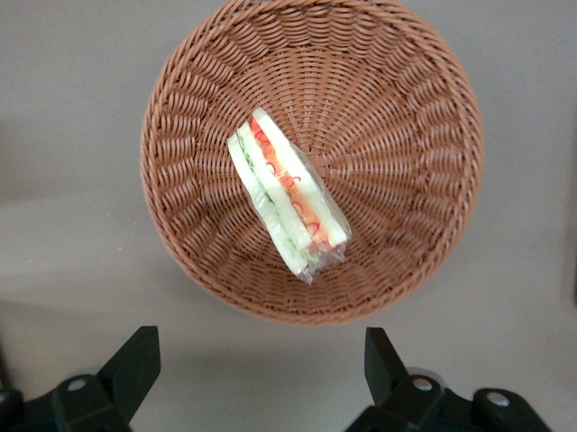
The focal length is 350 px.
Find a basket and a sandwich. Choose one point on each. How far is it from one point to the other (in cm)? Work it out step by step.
Basket: pixel (425, 100), depth ≈ 30.5 cm
Sandwich: pixel (286, 199), depth ≈ 26.3 cm
Difference across the image ≈ 15.0 cm
Depth difference = 30.5 - 26.3 = 4.2 cm
Total distance = sqrt(difference across the image^2 + depth difference^2) = sqrt(15.0^2 + 4.2^2) = 15.6 cm
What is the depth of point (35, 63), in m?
0.33
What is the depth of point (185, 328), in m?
0.40
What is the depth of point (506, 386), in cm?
41.3
